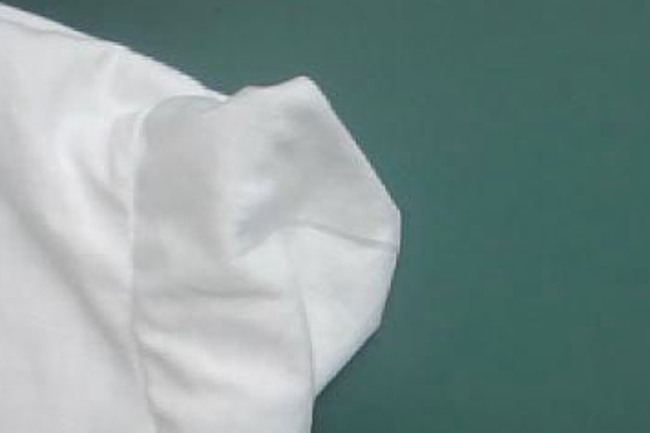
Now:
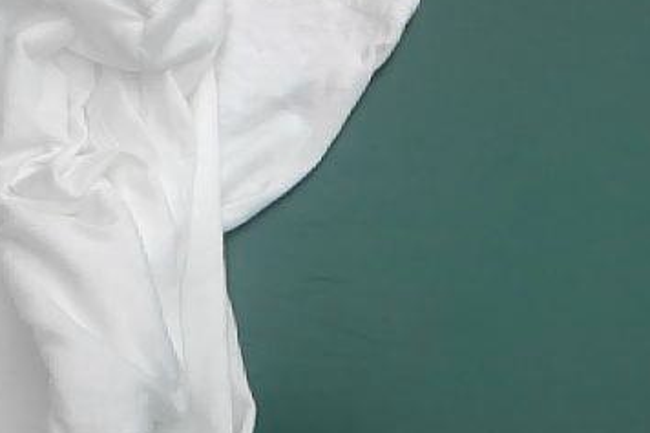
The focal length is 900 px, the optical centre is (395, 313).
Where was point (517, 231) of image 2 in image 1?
[455, 368]
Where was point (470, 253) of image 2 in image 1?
[404, 405]
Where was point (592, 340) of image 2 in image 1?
out of view
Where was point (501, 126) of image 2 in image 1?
[417, 251]
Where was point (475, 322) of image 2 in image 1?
out of view
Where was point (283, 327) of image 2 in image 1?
out of view
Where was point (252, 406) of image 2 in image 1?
out of view
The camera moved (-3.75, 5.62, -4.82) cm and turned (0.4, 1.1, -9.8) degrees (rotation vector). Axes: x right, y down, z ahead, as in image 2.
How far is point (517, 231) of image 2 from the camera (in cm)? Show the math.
Match in image 1: (455, 368)
Lens distortion: small
Without the rotation = (455, 368) rotated by (-0.4, -1.1, 9.8) degrees = (427, 382)
Parallax in y = 382 - 231 = 151 px
Pixels from centre = 382 - 313 = 69 px
Depth = (focal length · move down - pixels from centre · move ahead) / parallax = (900 · 5.62 - 69 · (-4.82)) / 151 = (5058 - (-332.58)) / 151 = 5390.58 / 151 = 35.7 cm
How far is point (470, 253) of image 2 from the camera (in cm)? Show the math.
Match in image 1: (404, 405)
Lens distortion: small
Without the rotation = (404, 405) rotated by (-0.4, -1.1, 9.8) degrees = (370, 410)
Parallax in y = 410 - 253 = 157 px
Pixels from centre = 410 - 313 = 97 px
Depth = (focal length · move down - pixels from centre · move ahead) / parallax = (900 · 5.62 - 97 · (-4.82)) / 157 = (5058 - (-467.54)) / 157 = 5525.54 / 157 = 35.2 cm
